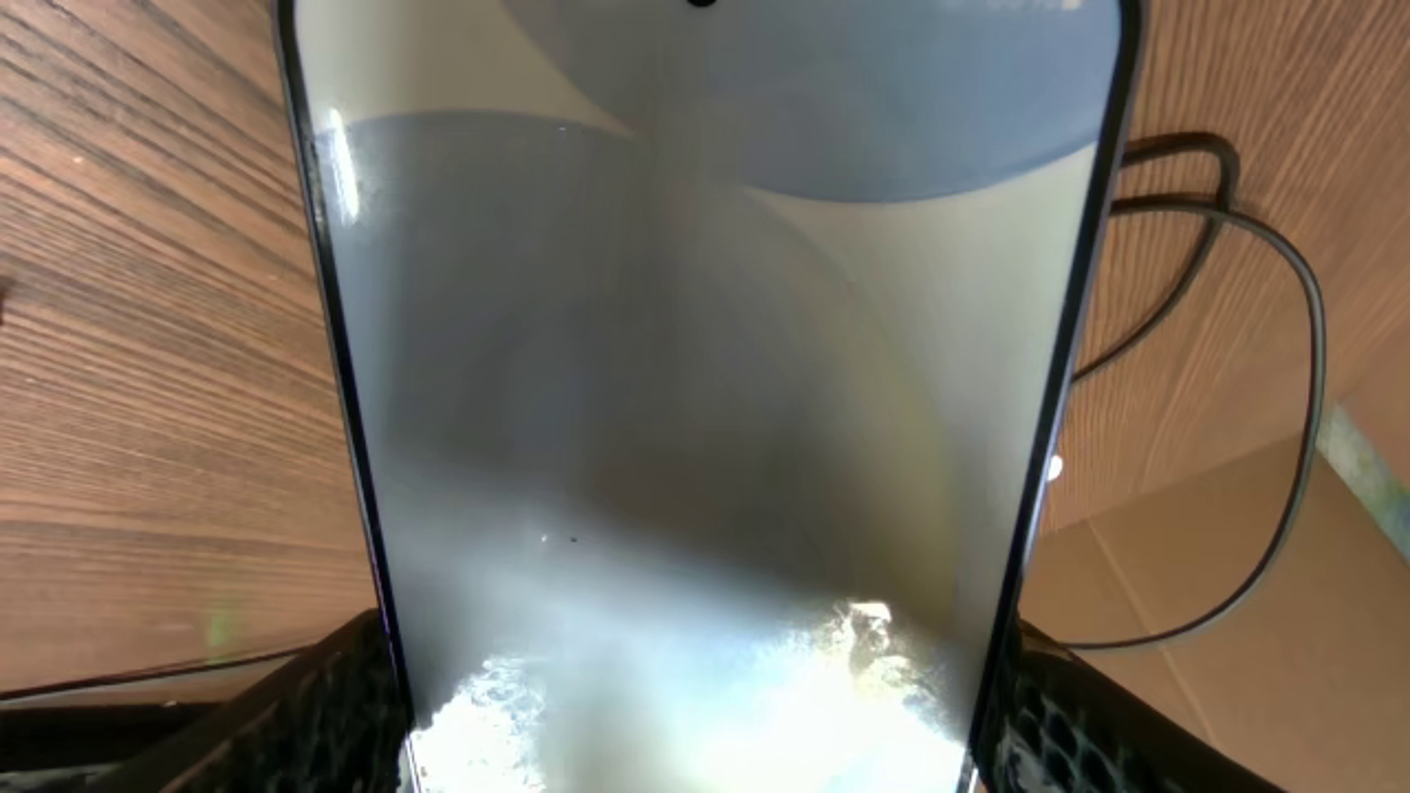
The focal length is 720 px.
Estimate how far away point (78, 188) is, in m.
0.131
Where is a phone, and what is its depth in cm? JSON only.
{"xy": [708, 223], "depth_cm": 6.6}
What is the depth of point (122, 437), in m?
0.193
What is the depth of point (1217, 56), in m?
0.191
